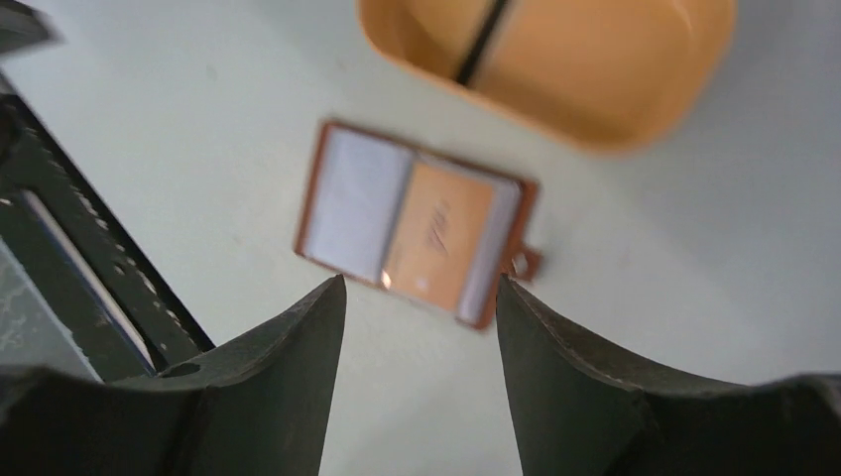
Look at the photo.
[request] The orange credit card stays where it is. Does the orange-yellow tray located at (x=594, y=68) need to be moved left or right to reach it?
Options: right | left
[reply] left
[request] Is the card holder located at (x=416, y=215) too far for the gripper's fingertips, given they can travel 22 cm at most?
Options: No | Yes
[reply] No
[request] To be placed on the orange-yellow tray located at (x=594, y=68), does the card holder located at (x=416, y=215) have to go down or up in the frame?
Options: down | up
[reply] up
[request] If the camera-carrying gripper advances 20 cm, do the fingertips stop short of the point even with the orange-yellow tray located at (x=594, y=68)?
Options: Yes | No
[reply] No
[request] The orange credit card won't move. To reach it, does the orange-yellow tray located at (x=594, y=68) go up or down in the image?
Options: down | up
[reply] down
